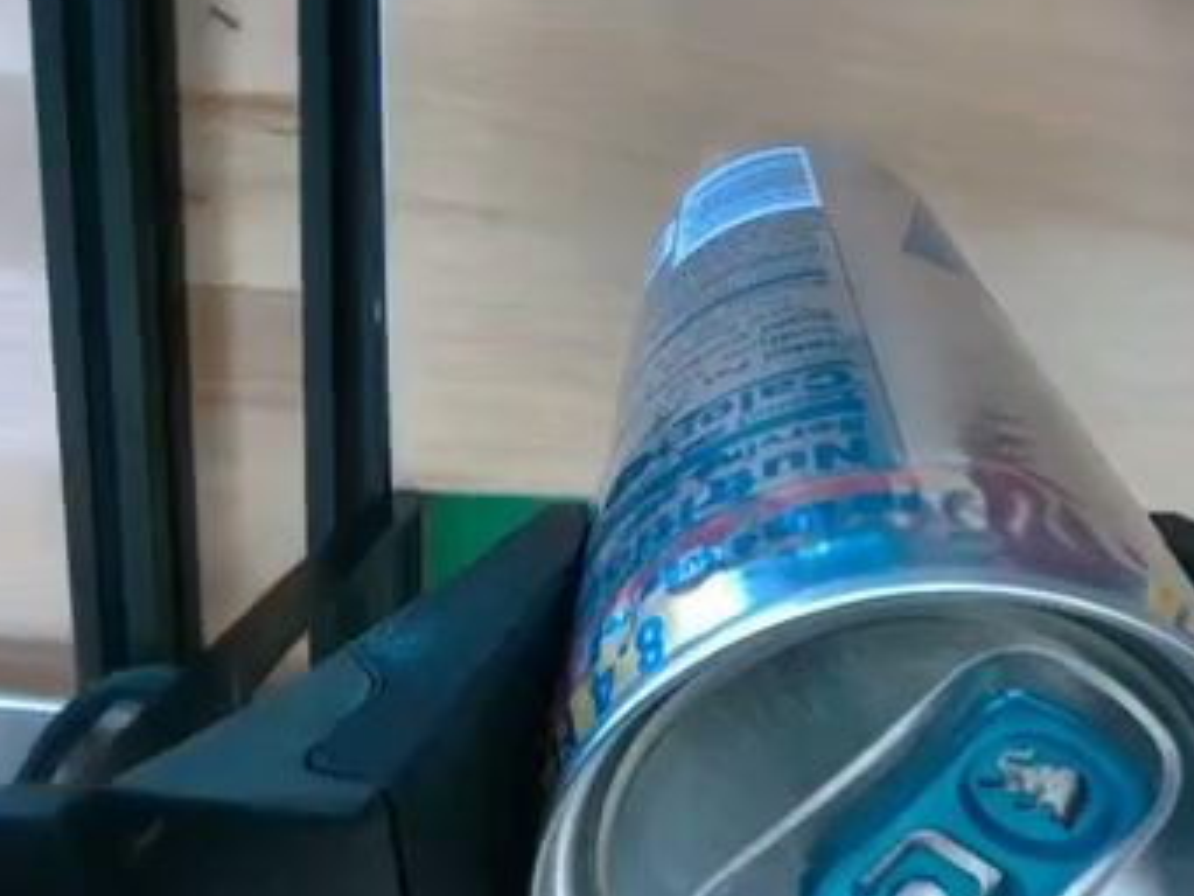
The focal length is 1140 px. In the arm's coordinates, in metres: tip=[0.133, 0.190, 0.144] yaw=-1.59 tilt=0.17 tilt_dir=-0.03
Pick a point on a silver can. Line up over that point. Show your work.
Silver can: pixel (933, 771)
Spot straight below the gripper: (870, 560)
Error right in the picture ~ 0.001 m
Error up in the picture ~ -0.001 m
Picture right, in the arm's axes = (cos(yaw), sin(yaw)) = (cos(-1.59), sin(-1.59)) = (-0.019, -1.000)
Picture up, in the arm's axes = (-sin(yaw), cos(yaw)) = (1.000, -0.019)
Move = error right * picture right + error up * picture up = 0.001 * (-0.019, -1.000) + (-0.001) * (1.000, -0.019) = (-0.001, -0.001) m
Target = tip + move = (0.133, 0.190) + (-0.001, -0.001) = (0.132, 0.189) m
Distance to move = sqrt((-0.001)**2 + (-0.001)**2) = 0.001 m
Lined up already (within 0.02 m)? 0.001 < 0.02, so yes
